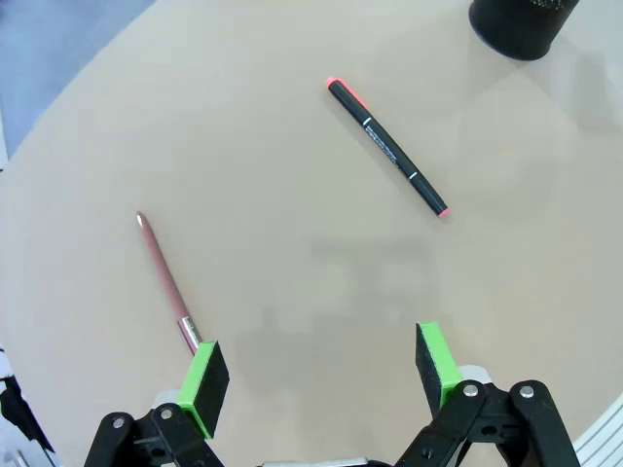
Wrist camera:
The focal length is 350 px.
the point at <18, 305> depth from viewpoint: 30 centimeters
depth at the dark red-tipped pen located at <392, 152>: 24 centimeters
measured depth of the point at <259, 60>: 28 centimeters
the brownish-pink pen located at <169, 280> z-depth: 27 centimeters
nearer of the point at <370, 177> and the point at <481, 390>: the point at <481, 390>
